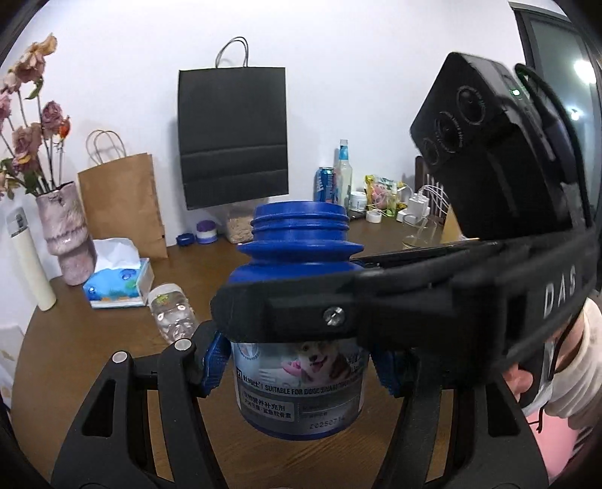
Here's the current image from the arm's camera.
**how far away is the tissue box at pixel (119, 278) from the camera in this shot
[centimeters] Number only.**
32.4

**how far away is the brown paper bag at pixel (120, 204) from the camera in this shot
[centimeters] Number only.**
41.7

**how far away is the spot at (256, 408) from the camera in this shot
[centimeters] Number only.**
7.4

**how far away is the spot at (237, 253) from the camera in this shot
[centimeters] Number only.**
54.3

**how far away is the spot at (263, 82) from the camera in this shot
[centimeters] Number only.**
42.6

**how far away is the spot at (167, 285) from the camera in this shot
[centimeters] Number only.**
31.4

